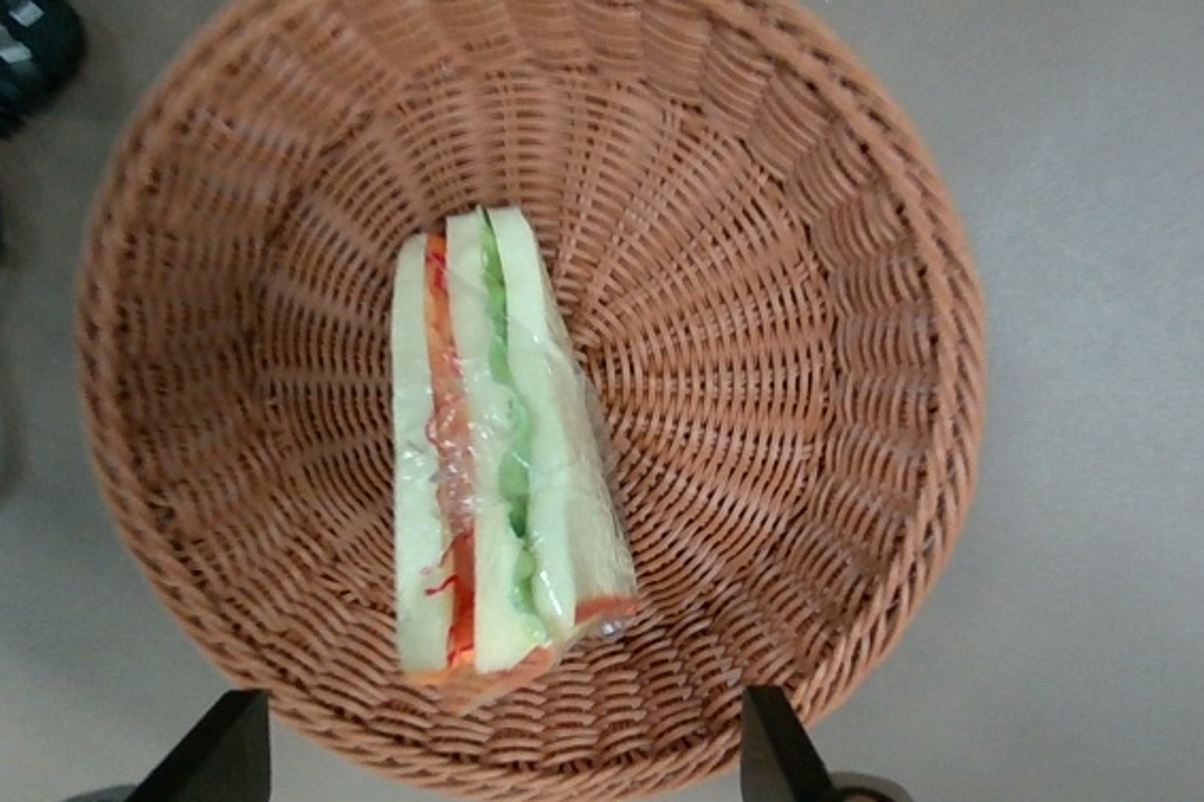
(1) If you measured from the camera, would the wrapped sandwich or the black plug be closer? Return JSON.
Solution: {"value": "wrapped sandwich"}
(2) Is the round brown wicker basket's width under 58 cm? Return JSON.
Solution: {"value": true}
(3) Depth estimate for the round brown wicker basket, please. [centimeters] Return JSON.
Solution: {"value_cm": 29.0}
